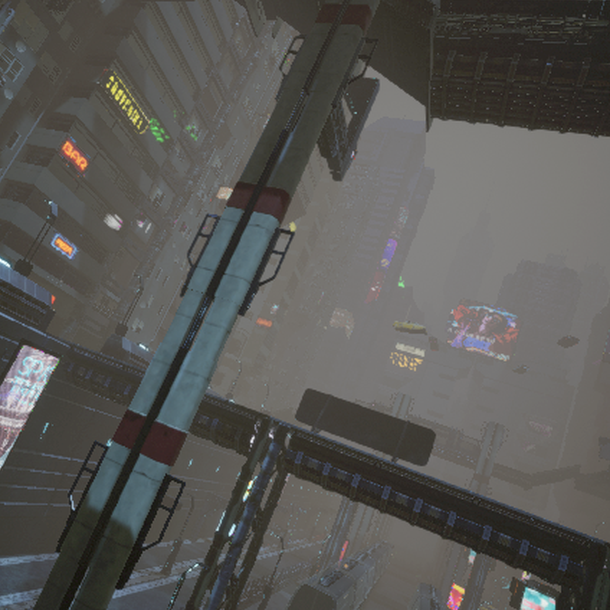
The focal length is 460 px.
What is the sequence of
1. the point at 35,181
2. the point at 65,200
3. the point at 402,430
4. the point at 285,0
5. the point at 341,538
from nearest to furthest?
1. the point at 402,430
2. the point at 285,0
3. the point at 35,181
4. the point at 65,200
5. the point at 341,538

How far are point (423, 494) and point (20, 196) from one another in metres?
32.1

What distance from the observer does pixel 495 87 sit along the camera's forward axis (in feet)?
67.3

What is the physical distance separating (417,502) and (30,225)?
30.5 metres

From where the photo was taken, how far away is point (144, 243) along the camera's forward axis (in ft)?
155

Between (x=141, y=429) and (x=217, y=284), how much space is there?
211 inches

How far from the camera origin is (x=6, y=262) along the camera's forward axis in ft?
75.9

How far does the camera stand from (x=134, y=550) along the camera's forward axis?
507 inches

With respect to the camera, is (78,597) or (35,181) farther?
(35,181)

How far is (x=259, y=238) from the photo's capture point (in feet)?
53.1

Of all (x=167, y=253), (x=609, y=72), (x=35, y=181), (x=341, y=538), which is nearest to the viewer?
(x=609, y=72)

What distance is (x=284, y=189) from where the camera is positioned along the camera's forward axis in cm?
1679

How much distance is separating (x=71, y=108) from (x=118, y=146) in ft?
14.1

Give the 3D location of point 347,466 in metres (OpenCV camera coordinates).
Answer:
(1.81, 7.07, 19.34)

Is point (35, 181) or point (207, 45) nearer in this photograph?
point (35, 181)

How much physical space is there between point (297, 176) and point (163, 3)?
30967mm

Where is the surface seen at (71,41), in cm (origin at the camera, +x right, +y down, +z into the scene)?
(-1723, -1913, 3552)

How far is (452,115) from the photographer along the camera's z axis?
22568 mm

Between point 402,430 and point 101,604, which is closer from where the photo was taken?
point 101,604

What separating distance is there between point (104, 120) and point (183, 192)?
39.3 feet

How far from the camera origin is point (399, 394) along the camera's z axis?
72.8 meters

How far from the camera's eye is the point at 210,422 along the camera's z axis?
21572mm

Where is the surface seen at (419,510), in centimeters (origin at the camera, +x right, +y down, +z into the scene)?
(456, 828, 1782)
